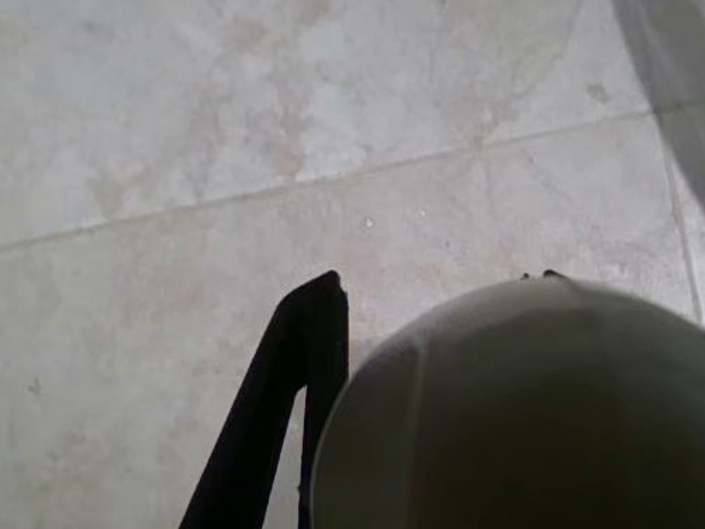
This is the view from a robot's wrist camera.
what is distance of the point at column 681, row 179 to the camera
Reply in plain English.
=> Looking through the camera, the point at column 681, row 179 is about 0.505 m away.
Report the depth value at the point at column 607, row 196. Reply in plain English.
=> The point at column 607, row 196 sits 0.509 m from the camera.
What's the camera's distance to the point at column 528, row 64? Reply in plain English.
=> From the lens, the point at column 528, row 64 is about 0.527 m away.
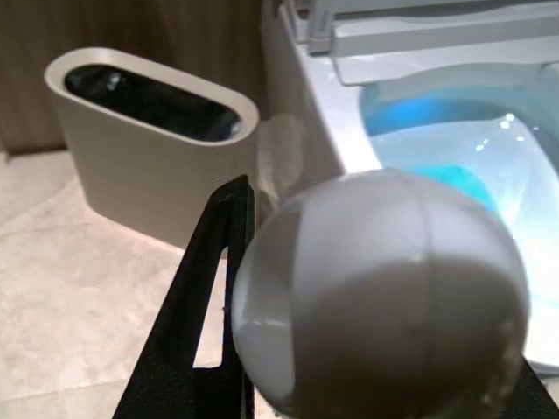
what is distance of the waste bin at column 151, row 139 to the camera
Reply in plain English.
=> Looking through the camera, the waste bin at column 151, row 139 is about 0.775 m away.
Report the depth value at the point at column 466, row 3. Reply in plain English.
=> The point at column 466, row 3 sits 0.725 m from the camera.
What's the camera's distance to the point at column 518, row 136? Reply in plain English.
=> From the lens, the point at column 518, row 136 is about 0.822 m away.
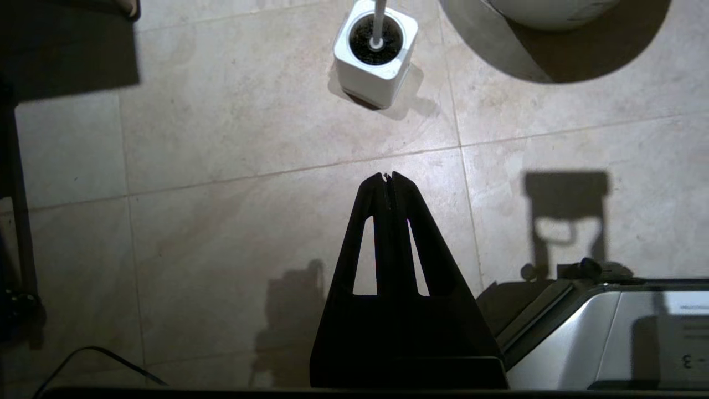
what is distance of the point at column 56, row 374 to the camera
Reply in plain English.
=> Looking through the camera, the point at column 56, row 374 is about 0.640 m away.
Report the depth value at the brush at column 378, row 21. Reply in plain English.
=> The brush at column 378, row 21 sits 0.477 m from the camera.
What's the camera's distance to the point at column 330, row 156? Reply in plain English.
=> From the lens, the point at column 330, row 156 is about 0.642 m away.
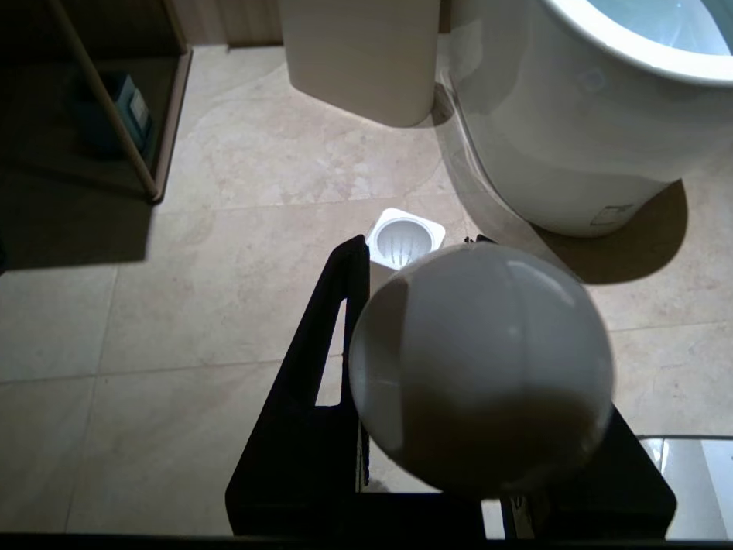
what is distance of the point at column 636, row 381 to the camera
Reply in plain English.
=> Looking through the camera, the point at column 636, row 381 is about 0.744 m away.
Report the depth value at the floor at column 190, row 320. Reply in plain English.
=> The floor at column 190, row 320 sits 0.813 m from the camera.
What's the camera's distance to the point at column 428, row 152? Reply in plain English.
=> From the lens, the point at column 428, row 152 is about 0.996 m away.
